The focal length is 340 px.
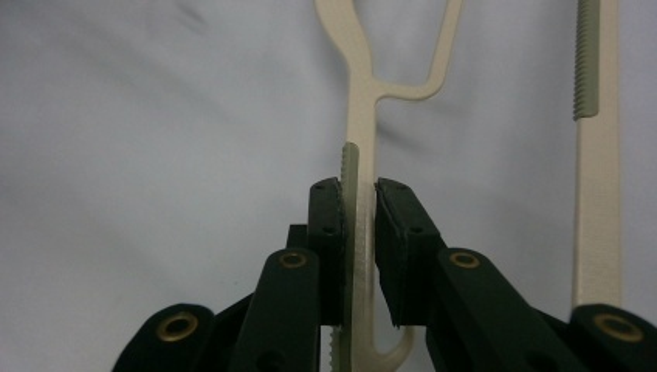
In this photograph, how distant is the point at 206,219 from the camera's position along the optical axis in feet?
0.490

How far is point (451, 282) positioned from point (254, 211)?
101 mm

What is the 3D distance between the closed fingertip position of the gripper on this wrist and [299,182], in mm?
43

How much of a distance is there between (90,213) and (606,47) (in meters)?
0.212

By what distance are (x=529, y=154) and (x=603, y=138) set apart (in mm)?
48

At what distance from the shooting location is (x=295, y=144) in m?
0.154

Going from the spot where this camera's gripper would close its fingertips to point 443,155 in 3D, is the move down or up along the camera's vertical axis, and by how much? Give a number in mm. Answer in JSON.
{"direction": "up", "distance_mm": 21}

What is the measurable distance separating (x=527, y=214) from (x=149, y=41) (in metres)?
0.208

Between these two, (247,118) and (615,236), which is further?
(247,118)

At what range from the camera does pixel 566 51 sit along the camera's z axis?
0.489 ft

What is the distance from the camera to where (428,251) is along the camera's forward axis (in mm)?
74

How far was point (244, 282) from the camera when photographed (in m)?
0.139

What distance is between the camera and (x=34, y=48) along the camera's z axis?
0.197m

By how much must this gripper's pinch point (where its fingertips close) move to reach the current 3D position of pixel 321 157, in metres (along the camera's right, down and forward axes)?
(-0.012, -0.021, 0.038)

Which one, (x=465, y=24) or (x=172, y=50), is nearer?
(x=465, y=24)

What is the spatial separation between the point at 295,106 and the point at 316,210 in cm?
8.8

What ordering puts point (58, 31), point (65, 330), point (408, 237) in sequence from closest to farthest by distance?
point (408, 237) → point (65, 330) → point (58, 31)

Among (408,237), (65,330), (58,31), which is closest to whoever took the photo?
(408,237)

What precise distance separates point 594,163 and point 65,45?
0.259m

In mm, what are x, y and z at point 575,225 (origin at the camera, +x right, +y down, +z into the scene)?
(63, 10, 85)

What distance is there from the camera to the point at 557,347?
4.8cm

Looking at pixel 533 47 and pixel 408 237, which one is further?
pixel 533 47

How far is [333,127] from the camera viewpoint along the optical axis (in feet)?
0.506

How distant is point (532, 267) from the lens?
0.125m

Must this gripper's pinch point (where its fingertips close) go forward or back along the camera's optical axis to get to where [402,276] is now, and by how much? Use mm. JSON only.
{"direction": "back", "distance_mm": 37}

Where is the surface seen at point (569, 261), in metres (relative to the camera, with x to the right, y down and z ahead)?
(0.090, 0.028, 0.124)

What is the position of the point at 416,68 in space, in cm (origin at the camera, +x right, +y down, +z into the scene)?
(4.2, -5.5, 15.7)
